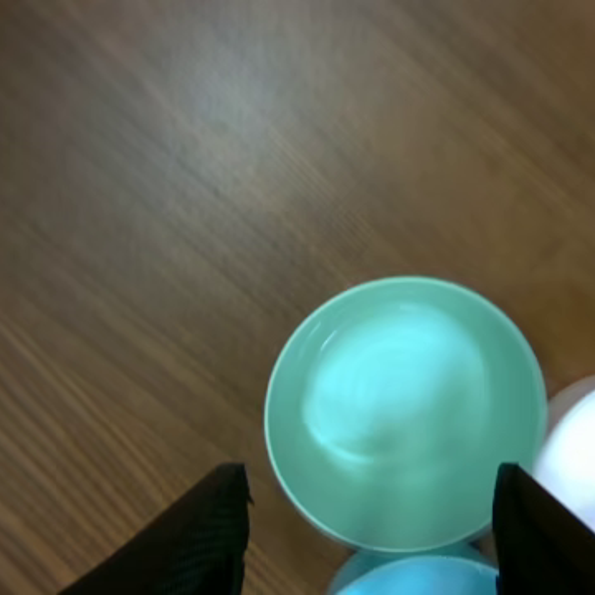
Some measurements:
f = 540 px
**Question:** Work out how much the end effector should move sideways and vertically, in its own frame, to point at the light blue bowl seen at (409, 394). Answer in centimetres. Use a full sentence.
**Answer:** To line the gripper up with the light blue bowl seen at (409, 394) in its own frame, it should move 1.8 centimetres to the right and 9.1 centimetres down.

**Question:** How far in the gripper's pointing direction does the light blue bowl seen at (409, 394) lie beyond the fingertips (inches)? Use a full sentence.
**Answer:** Only counting the approach direction, the light blue bowl seen at (409, 394) is forward of the fingertip plane by 6.0 inches.

